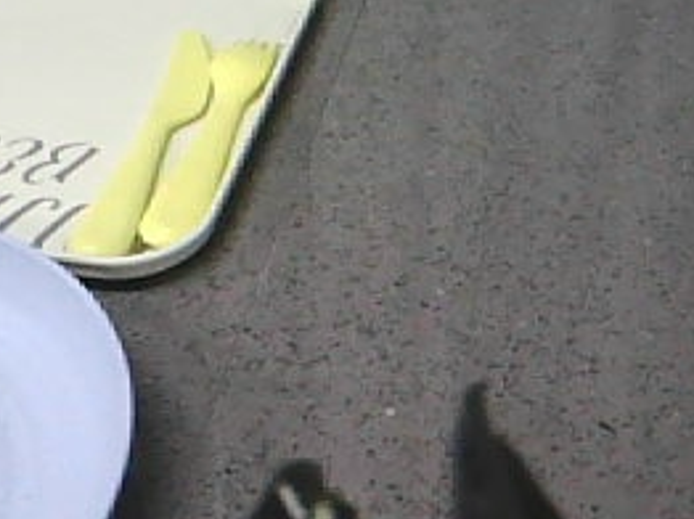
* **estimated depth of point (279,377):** 425 mm
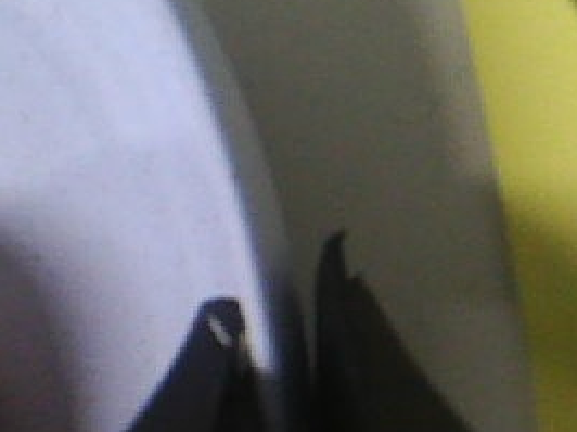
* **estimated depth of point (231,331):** 105 mm
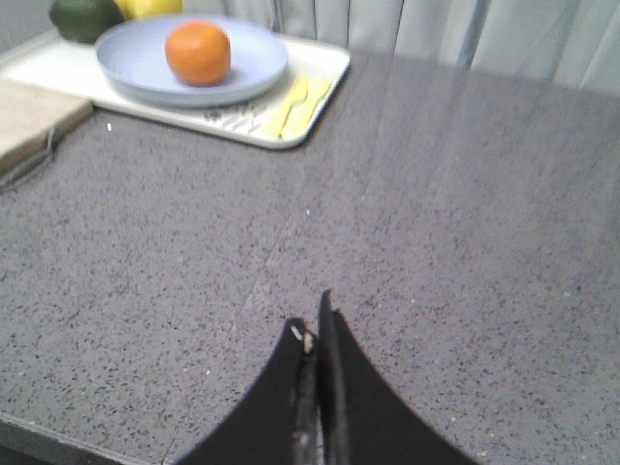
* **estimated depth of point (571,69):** 671 mm
